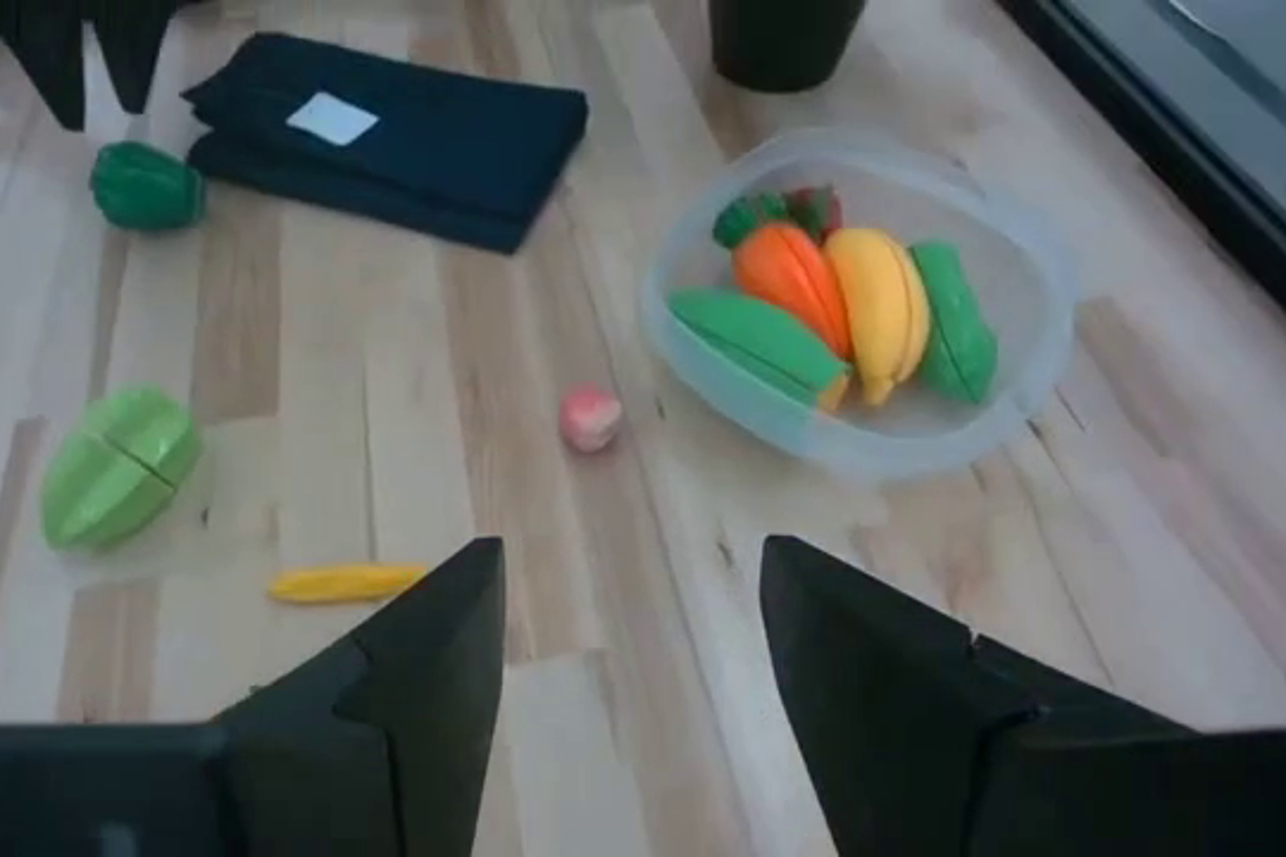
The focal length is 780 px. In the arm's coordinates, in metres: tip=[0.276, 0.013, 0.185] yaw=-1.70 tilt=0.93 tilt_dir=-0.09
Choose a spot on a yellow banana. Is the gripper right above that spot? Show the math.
Yellow banana: pixel (884, 301)
Going straight down, the gripper lands at: (621, 787)
Error right in the picture: about 0.121 m
Error up in the picture: about 0.191 m
Picture right, in the arm's axes = (cos(yaw), sin(yaw)) = (cos(-1.70), sin(-1.70)) = (-0.129, -0.992)
Picture up, in the arm's axes = (-sin(yaw), cos(yaw)) = (0.992, -0.129)
Move = error right * picture right + error up * picture up = 0.121 * (-0.129, -0.992) + 0.191 * (0.992, -0.129) = (0.174, -0.145) m
Goal = tip + move = (0.276, 0.013) + (0.174, -0.145) = (0.450, -0.132) m
Distance to move = sqrt(0.174^2 + (-0.145)^2) = 0.226 m
Lined up (within 0.02 m)? 0.226 >= 0.02, so no
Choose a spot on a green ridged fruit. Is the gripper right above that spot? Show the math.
Green ridged fruit: pixel (958, 365)
Going straight down, the gripper lands at: (621, 787)
Error right in the picture: about 0.152 m
Error up in the picture: about 0.165 m
Picture right, in the arm's axes = (cos(yaw), sin(yaw)) = (cos(-1.70), sin(-1.70)) = (-0.129, -0.992)
Picture up, in the arm's axes = (-sin(yaw), cos(yaw)) = (0.992, -0.129)
Move = error right * picture right + error up * picture up = 0.152 * (-0.129, -0.992) + 0.165 * (0.992, -0.129) = (0.144, -0.172) m
Goal = tip + move = (0.276, 0.013) + (0.144, -0.172) = (0.420, -0.159) m
Distance to move = sqrt(0.144^2 + (-0.172)^2) = 0.224 m
Lined up (within 0.02 m)? 0.224 >= 0.02, so no
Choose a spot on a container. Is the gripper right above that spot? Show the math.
Container: pixel (910, 194)
Going straight down, the gripper lands at: (621, 787)
Error right in the picture: about 0.152 m
Error up in the picture: about 0.267 m
Picture right, in the arm's axes = (cos(yaw), sin(yaw)) = (cos(-1.70), sin(-1.70)) = (-0.129, -0.992)
Picture up, in the arm's axes = (-sin(yaw), cos(yaw)) = (0.992, -0.129)
Move = error right * picture right + error up * picture up = 0.152 * (-0.129, -0.992) + 0.267 * (0.992, -0.129) = (0.245, -0.185) m
Goal = tip + move = (0.276, 0.013) + (0.245, -0.185) = (0.521, -0.172) m
Distance to move = sqrt(0.245^2 + (-0.185)^2) = 0.307 m
Lined up (within 0.02 m)? 0.307 >= 0.02, so no
